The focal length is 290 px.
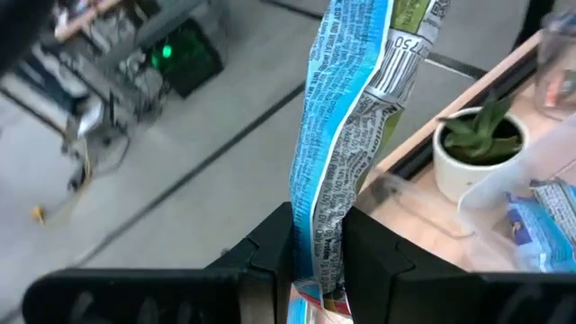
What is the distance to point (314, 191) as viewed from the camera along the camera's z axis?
0.084m

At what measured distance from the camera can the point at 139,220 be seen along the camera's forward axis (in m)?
1.798

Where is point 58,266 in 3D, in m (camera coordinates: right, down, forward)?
(-1.466, 0.649, 1.828)

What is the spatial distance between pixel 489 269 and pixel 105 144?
291.8cm

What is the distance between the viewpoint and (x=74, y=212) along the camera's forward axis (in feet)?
6.892

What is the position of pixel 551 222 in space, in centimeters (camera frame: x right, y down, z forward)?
(22.2, 4.9, 24.5)

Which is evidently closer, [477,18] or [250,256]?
[250,256]

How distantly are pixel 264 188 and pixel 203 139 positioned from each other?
71.5 centimetres

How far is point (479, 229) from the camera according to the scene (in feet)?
0.950

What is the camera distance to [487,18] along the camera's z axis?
62.48 inches

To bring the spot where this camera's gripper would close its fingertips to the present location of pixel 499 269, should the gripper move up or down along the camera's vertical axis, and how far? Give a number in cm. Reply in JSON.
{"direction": "down", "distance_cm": 7.7}

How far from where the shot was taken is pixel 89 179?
2290 mm

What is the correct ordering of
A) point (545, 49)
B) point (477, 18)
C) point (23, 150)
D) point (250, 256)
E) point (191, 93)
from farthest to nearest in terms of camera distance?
point (23, 150)
point (191, 93)
point (477, 18)
point (545, 49)
point (250, 256)

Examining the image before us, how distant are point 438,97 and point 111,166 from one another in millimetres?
2345

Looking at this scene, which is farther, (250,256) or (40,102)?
(40,102)

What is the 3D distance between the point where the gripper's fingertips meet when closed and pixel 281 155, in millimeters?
1537

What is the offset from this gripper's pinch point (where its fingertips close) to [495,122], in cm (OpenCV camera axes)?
(17.4, -5.7, 14.9)

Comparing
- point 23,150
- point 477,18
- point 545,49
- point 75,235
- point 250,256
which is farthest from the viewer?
point 23,150

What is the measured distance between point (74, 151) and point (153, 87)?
86.6cm

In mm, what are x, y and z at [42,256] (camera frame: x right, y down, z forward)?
(-1667, 622, 1942)

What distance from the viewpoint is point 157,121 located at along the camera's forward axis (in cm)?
244.1

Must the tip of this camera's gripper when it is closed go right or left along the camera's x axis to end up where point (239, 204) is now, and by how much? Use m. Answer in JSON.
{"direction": "left", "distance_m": 0.278}

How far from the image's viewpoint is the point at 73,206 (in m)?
2.153

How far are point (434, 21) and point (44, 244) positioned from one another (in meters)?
2.676

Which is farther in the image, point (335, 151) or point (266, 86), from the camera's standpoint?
point (266, 86)

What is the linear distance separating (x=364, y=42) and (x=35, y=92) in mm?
3517

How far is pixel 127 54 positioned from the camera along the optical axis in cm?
220.2
